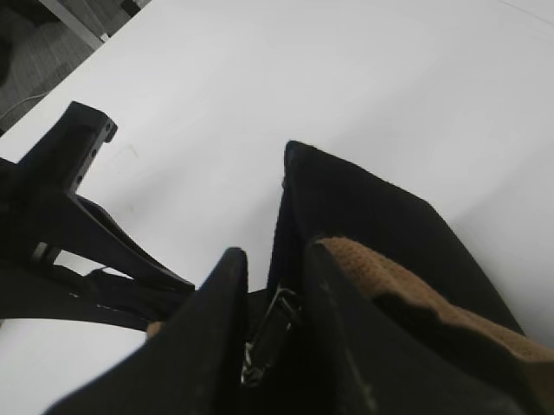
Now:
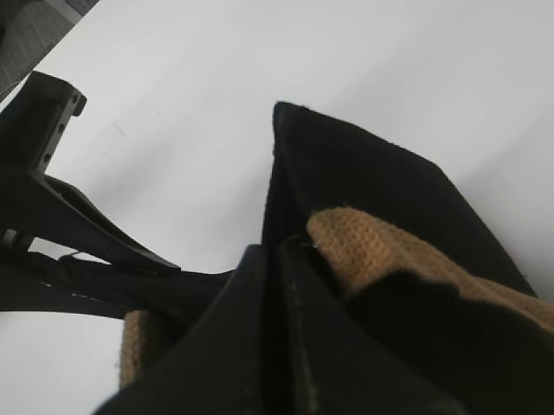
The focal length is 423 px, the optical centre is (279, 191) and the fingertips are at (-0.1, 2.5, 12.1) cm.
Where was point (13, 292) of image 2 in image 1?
[42, 300]
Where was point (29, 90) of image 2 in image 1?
[69, 118]
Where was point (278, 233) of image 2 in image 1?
[283, 256]
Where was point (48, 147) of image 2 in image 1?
[80, 170]
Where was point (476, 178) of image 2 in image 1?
[469, 216]
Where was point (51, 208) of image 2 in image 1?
[83, 224]
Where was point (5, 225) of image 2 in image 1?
[39, 239]
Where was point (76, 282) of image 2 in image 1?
[105, 294]
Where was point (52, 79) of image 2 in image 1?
[89, 109]
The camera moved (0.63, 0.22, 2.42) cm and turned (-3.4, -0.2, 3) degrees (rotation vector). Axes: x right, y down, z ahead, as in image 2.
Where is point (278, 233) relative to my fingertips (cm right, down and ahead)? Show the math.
Same point in image 1: (283, 256)
Lens distortion: small
With the camera's turn undone = (283, 256) rotated by (3.4, 0.2, -3) degrees = (287, 230)
Parallax in x = 287 - 278 = 9 px, too small to triangulate
Depth: about 12.7 cm
Right of the camera = (x - centre x) * depth / focal length = (278 - 279) * 12.7 / 423 = 0.0 cm
Down from the camera = (y - centre y) * depth / focal length = (233 - 191) * 12.7 / 423 = 1.3 cm
Offset = (right, down, depth) - fingertips = (0.0, 1.3, 12.7) - (-0.1, 2.5, 12.1) = (0.1, -1.2, 0.6) cm
Would closing now pinch that exact spot? maybe
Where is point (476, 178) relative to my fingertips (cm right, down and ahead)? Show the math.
Same point in image 1: (469, 216)
Lens distortion: small
With the camera's turn undone = (469, 216) rotated by (3.4, 0.2, -3) degrees = (471, 181)
Parallax in x = 471 - 476 = -5 px, too small to triangulate
Depth: about 29.6 cm
Right of the camera: about 13.6 cm
Down from the camera: about -0.9 cm
Offset = (right, down, depth) - fingertips = (13.6, -0.9, 29.6) - (-0.1, 2.5, 12.1) = (13.7, -3.4, 17.5) cm
Would closing now pinch that exact spot? no
